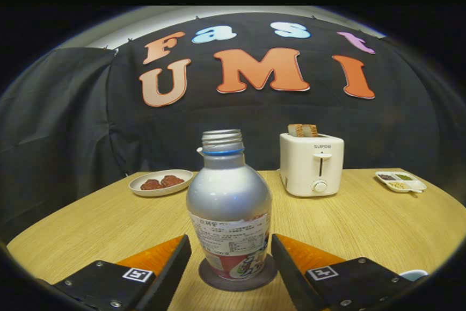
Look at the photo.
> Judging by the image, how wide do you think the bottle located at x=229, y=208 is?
6.3 centimeters
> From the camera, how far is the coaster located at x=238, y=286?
16.1 centimeters
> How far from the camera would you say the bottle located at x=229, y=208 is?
11.8 centimeters
